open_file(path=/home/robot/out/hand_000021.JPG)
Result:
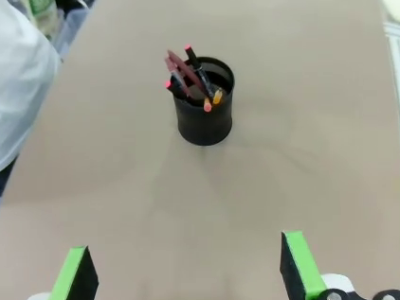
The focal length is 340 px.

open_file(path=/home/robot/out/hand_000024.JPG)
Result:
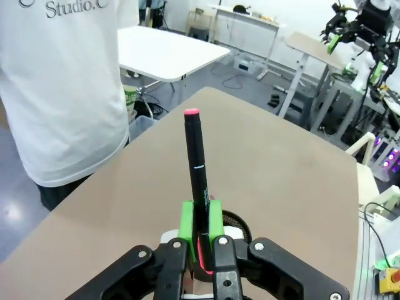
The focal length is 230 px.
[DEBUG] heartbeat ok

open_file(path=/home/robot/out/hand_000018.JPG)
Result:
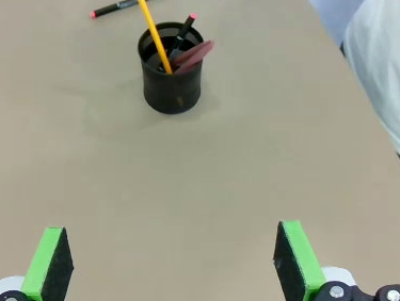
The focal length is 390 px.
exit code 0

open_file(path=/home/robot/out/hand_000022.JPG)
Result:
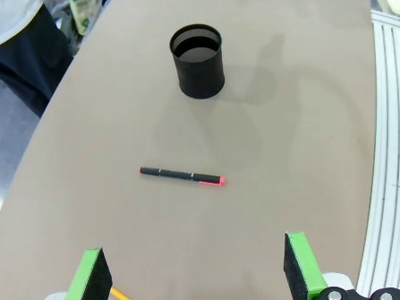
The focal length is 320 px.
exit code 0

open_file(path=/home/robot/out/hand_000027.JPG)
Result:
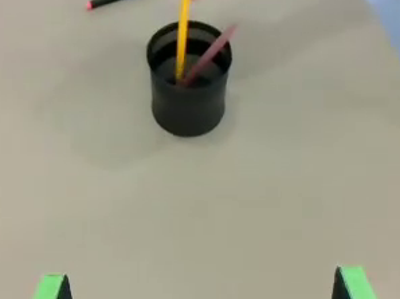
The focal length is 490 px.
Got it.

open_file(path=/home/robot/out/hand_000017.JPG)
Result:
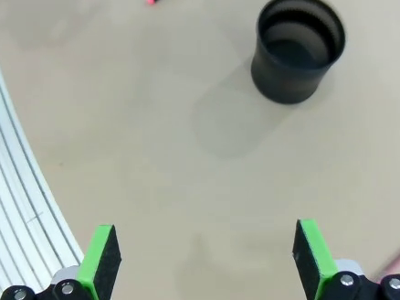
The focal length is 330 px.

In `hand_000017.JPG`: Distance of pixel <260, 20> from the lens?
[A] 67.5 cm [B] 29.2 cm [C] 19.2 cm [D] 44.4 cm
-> B
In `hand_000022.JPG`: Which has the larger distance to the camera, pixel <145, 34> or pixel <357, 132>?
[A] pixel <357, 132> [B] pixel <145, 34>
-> B
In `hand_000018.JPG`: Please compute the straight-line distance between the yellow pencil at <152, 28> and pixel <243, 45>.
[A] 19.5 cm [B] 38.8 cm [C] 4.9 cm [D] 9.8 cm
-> A
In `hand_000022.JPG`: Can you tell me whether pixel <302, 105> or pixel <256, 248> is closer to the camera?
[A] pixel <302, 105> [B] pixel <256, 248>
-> B
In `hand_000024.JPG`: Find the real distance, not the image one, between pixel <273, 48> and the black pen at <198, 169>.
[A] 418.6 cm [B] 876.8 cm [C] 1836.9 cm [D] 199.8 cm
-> A
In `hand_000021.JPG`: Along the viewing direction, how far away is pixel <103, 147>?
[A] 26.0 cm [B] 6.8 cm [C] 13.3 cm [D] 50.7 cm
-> D
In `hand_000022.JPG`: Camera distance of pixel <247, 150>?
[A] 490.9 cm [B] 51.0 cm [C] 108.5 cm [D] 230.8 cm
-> B
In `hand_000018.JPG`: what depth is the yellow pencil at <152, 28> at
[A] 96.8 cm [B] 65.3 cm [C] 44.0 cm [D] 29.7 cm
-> C
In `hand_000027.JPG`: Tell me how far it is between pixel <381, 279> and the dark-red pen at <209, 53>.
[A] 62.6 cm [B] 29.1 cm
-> B
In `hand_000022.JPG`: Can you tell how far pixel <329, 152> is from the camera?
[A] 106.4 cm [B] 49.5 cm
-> B
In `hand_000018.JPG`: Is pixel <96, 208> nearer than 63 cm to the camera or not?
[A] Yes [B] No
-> A
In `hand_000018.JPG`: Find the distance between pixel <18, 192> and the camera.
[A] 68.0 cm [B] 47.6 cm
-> B
